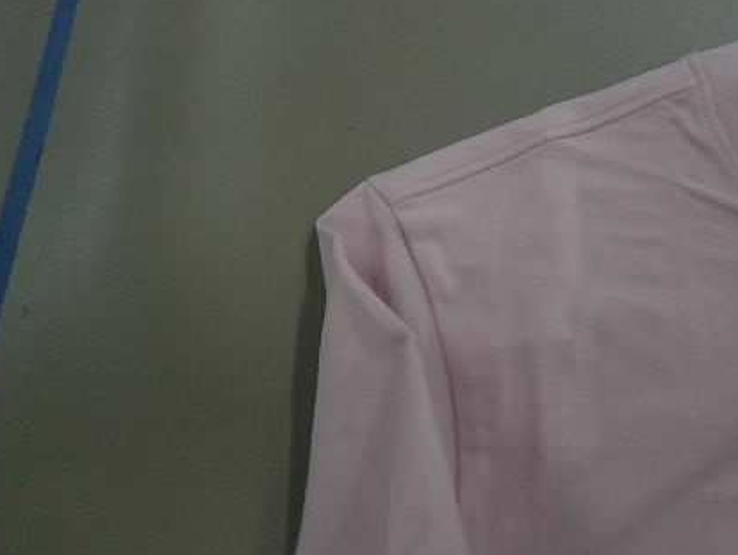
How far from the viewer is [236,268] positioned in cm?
29.3

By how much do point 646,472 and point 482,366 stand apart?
0.06 meters

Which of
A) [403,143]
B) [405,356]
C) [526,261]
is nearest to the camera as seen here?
[405,356]

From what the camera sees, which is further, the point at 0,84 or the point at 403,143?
the point at 0,84

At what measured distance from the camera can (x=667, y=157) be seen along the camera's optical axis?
295mm

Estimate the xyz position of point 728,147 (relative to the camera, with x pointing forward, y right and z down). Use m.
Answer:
(0.294, 0.130, -0.047)

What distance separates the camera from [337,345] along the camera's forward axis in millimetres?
269

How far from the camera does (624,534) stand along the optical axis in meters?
0.25

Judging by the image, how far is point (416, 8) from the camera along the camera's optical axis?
0.33 m

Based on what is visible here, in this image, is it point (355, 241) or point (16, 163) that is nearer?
point (355, 241)

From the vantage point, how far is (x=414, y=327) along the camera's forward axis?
0.900ft

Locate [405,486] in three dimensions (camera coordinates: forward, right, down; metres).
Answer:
(0.238, 0.011, 0.059)

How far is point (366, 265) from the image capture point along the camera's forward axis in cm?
28.6

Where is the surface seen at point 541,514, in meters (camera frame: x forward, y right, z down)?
(0.253, 0.052, 0.072)

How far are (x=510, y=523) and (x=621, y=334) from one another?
0.07 m

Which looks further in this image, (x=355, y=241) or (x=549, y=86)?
(x=549, y=86)

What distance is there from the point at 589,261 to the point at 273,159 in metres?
0.12

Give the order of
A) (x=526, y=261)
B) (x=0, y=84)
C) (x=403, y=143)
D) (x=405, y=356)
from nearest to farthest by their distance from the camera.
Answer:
(x=405, y=356) → (x=526, y=261) → (x=403, y=143) → (x=0, y=84)

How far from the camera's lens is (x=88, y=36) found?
335 millimetres

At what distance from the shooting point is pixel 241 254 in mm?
295

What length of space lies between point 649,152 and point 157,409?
0.19 m

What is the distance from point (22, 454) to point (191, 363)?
0.06 m

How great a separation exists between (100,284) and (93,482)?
0.07m
